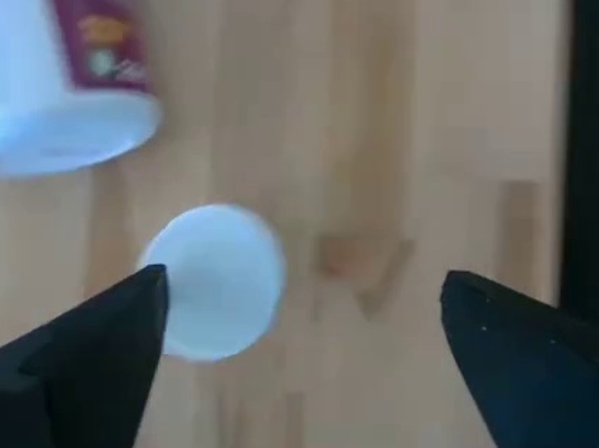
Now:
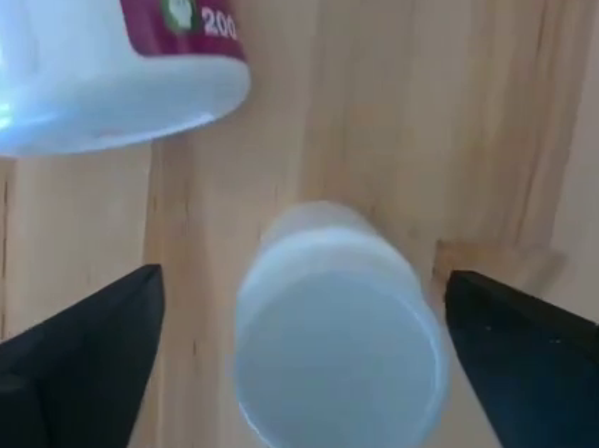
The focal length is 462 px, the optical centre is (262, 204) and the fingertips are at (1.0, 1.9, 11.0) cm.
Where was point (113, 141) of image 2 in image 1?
[59, 163]
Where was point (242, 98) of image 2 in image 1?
[156, 127]
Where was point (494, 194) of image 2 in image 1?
[356, 195]
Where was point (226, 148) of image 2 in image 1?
[150, 171]
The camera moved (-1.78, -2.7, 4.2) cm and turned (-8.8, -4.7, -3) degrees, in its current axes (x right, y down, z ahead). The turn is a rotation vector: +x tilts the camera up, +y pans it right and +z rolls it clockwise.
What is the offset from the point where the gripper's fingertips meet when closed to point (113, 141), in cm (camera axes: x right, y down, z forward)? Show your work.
Same point in image 1: (59, 163)
Lens distortion: small
Without the rotation = (59, 163) rotated by (8.8, 4.7, 3) degrees = (102, 83)
Shift in y = 83 − 141 = -58 px
Pixels from centre = 83 − 204 = -121 px
Depth = (focal length × move down − pixels from centre × move ahead) ÷ shift = (462 × (-2.7) − (-121) × 4.2) ÷ (-58) = (-1247.4 − (-508.2)) ÷ (-58) = -739.2 ÷ (-58) = 12.7 cm
Right of the camera = (x − centre x) × depth ÷ focal length = (113 − 262) × 12.7 ÷ 462 = -4.1 cm
Down from the camera = (y − centre y) × depth ÷ focal length = (141 − 204) × 12.7 ÷ 462 = -1.7 cm
Offset = (right, down, depth) − fingertips = (-4.1, -1.7, 12.7) − (1.0, 1.9, 11.0) = (-5.1, -3.6, 1.7) cm
Would closing now pinch that exact spot? no
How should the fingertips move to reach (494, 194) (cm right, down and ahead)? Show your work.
Same point in image 1: (356, 195)
Lens distortion: small
Without the rotation = (356, 195) rotated by (8.8, 4.7, 3) degrees = (400, 128)
Shift in x = 400 − 494 = -94 px
Pixels from centre = 400 − 262 = 138 px
Depth = (focal length × move right − pixels from centre × move ahead) ÷ shift = (462 × (-1.78) − 138 × 4.2) ÷ (-94) = (-822.36 − 579.6) ÷ (-94) = -1401.96 ÷ (-94) = 14.9 cm
Right of the camera = (x − centre x) × depth ÷ focal length = (494 − 262) × 14.9 ÷ 462 = 7.5 cm
Down from the camera = (y − centre y) × depth ÷ focal length = (194 − 204) × 14.9 ÷ 462 = -0.3 cm
Offset = (right, down, depth) − fingertips = (7.5, -0.3, 14.9) − (1.0, 1.9, 11.0) = (6.5, -2.2, 3.9) cm
Would closing now pinch that exact spot? no
